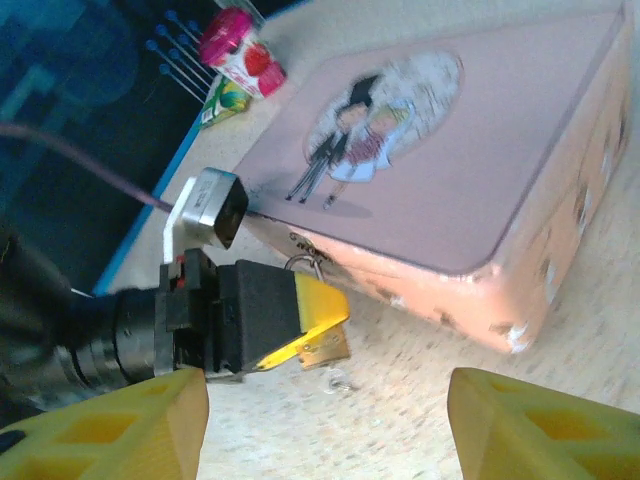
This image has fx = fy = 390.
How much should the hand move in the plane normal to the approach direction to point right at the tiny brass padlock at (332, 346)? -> Move 0.5 cm right and 8.2 cm down.
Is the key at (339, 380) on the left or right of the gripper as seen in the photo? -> Right, I think.
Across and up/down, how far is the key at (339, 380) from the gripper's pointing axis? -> It's 1.1 cm right and 14.9 cm down.
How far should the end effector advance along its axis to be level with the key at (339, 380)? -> Roughly 14.9 cm.
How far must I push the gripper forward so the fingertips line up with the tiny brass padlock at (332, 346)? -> Around 11.0 cm forward.
